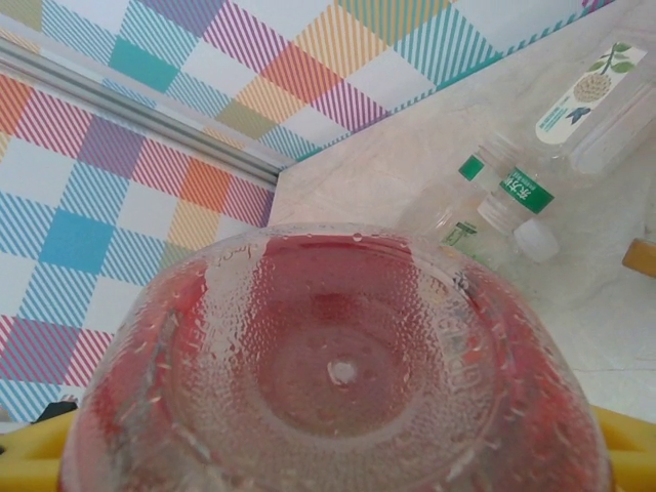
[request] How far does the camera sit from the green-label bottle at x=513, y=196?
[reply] Looks like 321 mm.
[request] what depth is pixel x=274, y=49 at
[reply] About 518 mm from the camera.
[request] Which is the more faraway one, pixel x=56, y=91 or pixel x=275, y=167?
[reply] I think pixel x=275, y=167.
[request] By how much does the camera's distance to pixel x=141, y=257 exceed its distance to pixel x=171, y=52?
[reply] Pixel x=141, y=257 is 139 mm farther back.
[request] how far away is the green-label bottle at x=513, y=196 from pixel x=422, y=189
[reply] Roughly 157 mm in a straight line.
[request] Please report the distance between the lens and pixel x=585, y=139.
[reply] Roughly 287 mm from the viewpoint.
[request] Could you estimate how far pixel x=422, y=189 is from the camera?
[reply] The depth is 471 mm.
